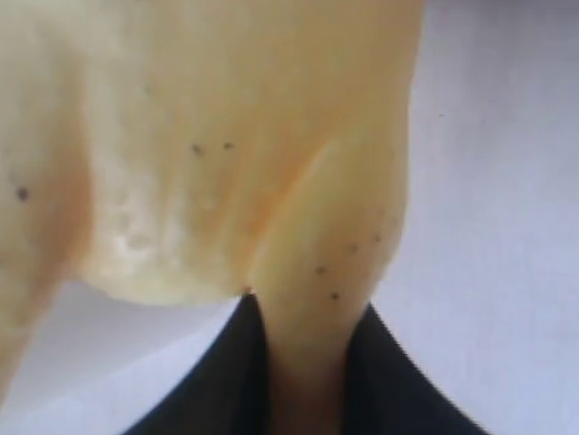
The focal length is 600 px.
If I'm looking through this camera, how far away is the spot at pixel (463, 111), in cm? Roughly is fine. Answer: 19 centimeters.
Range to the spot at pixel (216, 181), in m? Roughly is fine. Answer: 0.10 meters.
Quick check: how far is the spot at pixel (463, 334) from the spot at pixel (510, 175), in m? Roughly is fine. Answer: 0.06 meters.
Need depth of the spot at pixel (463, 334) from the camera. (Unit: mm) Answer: 201 millimeters.
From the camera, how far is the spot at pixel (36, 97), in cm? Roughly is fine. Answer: 9 centimeters.
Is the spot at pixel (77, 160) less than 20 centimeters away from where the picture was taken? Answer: Yep.
